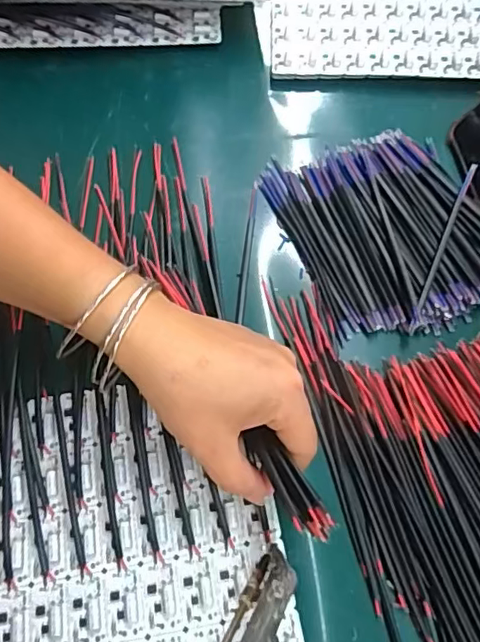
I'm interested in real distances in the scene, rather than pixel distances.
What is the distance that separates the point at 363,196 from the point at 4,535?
0.322m

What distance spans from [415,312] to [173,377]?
0.180m

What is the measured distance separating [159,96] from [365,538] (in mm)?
363

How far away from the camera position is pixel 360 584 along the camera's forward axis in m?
0.307

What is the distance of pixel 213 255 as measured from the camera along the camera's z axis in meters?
0.392

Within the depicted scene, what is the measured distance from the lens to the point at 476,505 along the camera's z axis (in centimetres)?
32.0

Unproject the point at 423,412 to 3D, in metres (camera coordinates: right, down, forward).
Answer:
(0.110, 0.055, 0.345)

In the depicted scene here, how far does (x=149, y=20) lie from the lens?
47.3 centimetres

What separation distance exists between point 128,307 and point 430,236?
226mm

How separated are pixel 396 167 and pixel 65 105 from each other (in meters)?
0.274

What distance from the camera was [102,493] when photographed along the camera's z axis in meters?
0.322

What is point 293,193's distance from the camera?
41.9 centimetres

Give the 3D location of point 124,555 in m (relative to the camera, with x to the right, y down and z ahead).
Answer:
(-0.065, 0.129, 0.306)

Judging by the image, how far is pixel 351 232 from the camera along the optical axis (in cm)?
40.1

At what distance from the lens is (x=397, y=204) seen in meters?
0.405

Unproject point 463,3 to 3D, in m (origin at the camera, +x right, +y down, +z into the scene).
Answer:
(0.200, -0.287, 0.507)

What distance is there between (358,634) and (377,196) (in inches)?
11.06

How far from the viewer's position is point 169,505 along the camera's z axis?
1.052 feet
